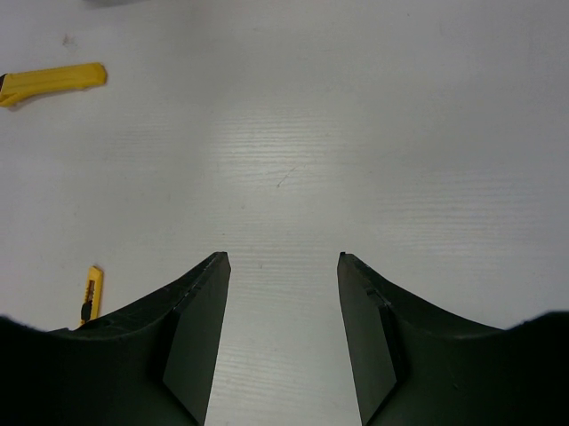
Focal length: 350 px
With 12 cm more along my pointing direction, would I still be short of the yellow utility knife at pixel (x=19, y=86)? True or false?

True.

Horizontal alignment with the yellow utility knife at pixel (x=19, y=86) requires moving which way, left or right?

left

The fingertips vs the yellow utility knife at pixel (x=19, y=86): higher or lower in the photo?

Lower.

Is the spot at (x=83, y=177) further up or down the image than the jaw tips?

Up.

